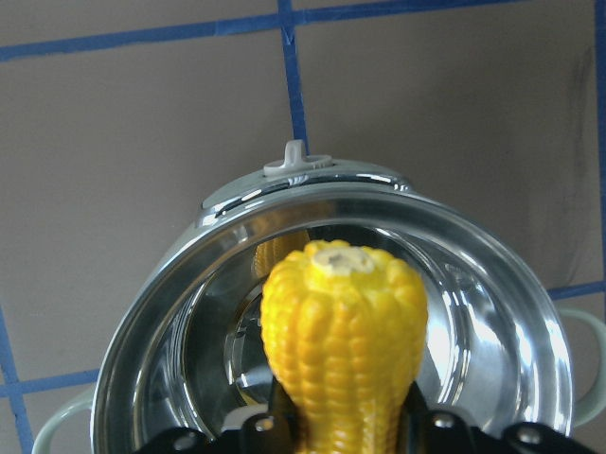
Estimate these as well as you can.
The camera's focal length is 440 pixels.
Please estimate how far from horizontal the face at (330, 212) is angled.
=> 22 degrees.
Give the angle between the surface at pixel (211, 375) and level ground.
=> 29 degrees.
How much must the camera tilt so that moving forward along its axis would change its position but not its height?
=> 81 degrees.
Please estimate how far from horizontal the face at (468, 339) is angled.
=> 72 degrees.
